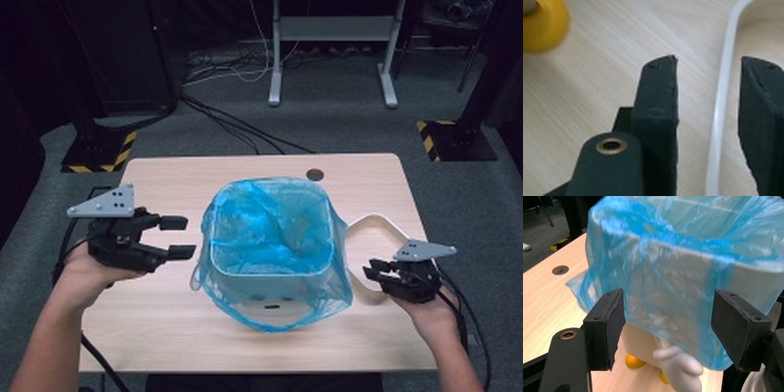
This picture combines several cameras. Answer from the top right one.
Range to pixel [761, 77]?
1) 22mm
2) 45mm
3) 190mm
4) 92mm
4)

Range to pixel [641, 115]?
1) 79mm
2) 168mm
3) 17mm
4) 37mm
1)

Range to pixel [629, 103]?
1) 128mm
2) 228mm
2)

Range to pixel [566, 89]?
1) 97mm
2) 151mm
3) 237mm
3)

